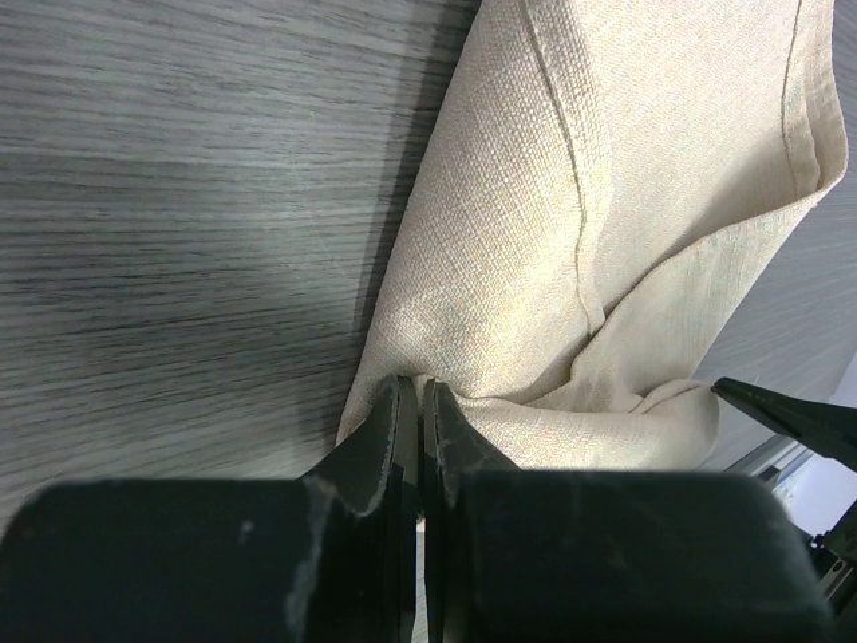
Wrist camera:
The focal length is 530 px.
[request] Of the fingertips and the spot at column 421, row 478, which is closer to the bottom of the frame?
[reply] The spot at column 421, row 478.
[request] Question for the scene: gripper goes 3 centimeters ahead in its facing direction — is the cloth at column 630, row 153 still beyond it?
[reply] Yes.
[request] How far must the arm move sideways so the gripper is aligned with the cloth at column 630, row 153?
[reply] Right: 0.073 meters.
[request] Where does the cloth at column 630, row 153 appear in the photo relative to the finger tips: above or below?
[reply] Above.
